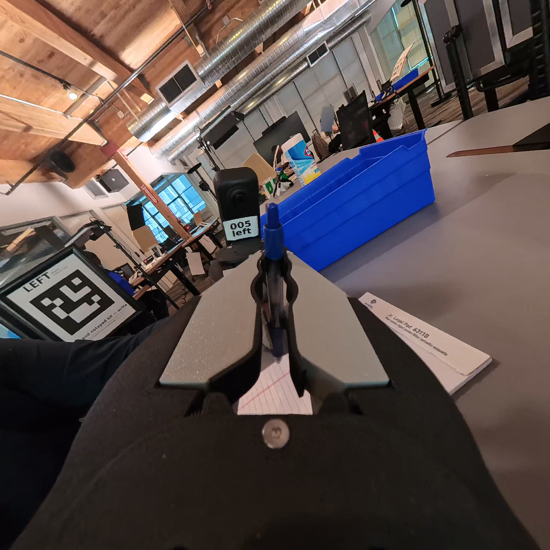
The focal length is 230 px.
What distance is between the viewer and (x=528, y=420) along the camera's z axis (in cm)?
12.1

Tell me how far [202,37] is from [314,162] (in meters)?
4.593

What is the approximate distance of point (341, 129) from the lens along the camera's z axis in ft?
7.491

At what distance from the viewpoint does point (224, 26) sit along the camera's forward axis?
145.56 inches

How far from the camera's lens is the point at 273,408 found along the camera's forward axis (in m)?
0.219

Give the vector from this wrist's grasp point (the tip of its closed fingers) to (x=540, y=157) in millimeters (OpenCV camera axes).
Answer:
(337, -135, 141)

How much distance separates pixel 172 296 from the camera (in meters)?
4.775

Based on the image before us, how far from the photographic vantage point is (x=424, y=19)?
0.789 meters

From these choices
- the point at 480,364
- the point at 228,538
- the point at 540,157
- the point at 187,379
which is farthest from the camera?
the point at 540,157

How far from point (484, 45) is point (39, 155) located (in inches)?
226.16

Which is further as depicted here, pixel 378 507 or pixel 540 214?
pixel 540 214

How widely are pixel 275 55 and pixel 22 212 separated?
548.1 centimetres

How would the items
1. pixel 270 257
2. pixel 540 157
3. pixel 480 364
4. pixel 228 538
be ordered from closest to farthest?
1. pixel 228 538
2. pixel 270 257
3. pixel 480 364
4. pixel 540 157

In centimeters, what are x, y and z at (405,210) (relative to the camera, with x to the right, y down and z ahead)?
(19.8, -9.8, 35.2)

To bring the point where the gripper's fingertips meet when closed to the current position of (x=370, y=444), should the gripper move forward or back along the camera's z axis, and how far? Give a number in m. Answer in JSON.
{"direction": "back", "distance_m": 0.104}

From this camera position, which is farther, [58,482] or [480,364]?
[480,364]

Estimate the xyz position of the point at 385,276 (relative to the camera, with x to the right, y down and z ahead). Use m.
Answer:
(0.134, 0.001, 0.279)

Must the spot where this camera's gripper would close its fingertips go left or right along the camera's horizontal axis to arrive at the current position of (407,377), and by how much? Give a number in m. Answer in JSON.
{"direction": "right", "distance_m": 0.038}

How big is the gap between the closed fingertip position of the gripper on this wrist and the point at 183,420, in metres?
0.113

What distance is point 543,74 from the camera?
533 millimetres

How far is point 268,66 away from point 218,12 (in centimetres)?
173.8

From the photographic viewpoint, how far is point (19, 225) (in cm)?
346.9

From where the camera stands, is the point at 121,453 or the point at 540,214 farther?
the point at 540,214

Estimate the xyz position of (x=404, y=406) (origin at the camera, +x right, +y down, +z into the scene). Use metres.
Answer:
(0.033, 0.033, 0.058)

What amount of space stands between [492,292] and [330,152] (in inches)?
206.17

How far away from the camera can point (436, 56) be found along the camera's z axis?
823 mm

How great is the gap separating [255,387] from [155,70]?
5.307 meters
